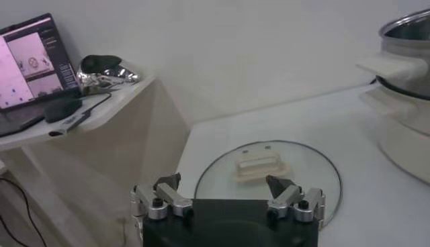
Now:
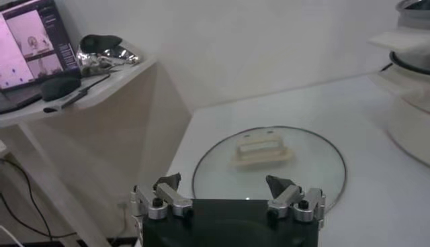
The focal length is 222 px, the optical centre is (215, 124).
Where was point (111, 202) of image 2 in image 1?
[110, 217]
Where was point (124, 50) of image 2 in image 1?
[123, 69]
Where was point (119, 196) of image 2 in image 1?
[119, 211]
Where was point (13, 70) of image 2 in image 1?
[13, 90]
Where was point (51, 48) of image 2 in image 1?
[51, 68]
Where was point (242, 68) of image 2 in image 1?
[239, 83]
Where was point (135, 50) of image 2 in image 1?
[134, 69]
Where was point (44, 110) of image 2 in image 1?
[50, 133]
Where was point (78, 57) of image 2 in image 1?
[79, 76]
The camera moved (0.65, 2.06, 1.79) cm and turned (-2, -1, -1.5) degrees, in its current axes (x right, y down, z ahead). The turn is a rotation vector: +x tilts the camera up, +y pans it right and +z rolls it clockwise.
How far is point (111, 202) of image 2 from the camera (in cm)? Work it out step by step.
In image 1: (110, 217)
Lens distortion: small
Without the rotation = (110, 217) rotated by (2, 1, 1.5) degrees = (114, 205)
Disparity in x = 114 - 111 = 3 px, too small to triangulate
Depth ≈ 109.6 cm
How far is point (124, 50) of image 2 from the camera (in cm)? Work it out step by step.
In image 1: (123, 69)
Lens distortion: small
Without the rotation = (123, 69) rotated by (2, 1, 1.5) degrees = (128, 59)
Disparity in y = 59 - 50 = 9 px, too small to triangulate
Depth ≈ 63.7 cm
